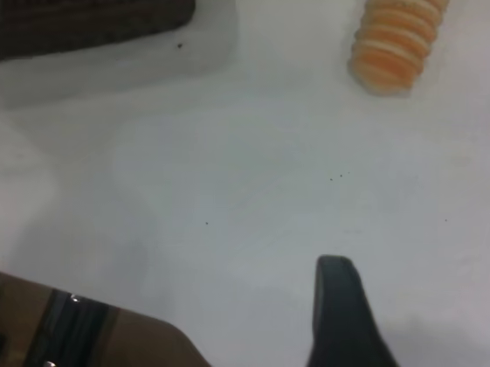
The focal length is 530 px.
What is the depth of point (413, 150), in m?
0.448
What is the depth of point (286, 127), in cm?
47.4
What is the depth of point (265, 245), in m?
0.448
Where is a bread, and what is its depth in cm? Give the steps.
Position in the image: (407, 3)
Edge pixels: (366, 5), (437, 28)
Size in pixels = √((437 − 366)² + (28 − 5)²) = 75 px
True size ≈ 6.1 cm
Distance from the camera = focal length × true size / size in pixels = 530 × 6.1 / 75 = 43.1 cm
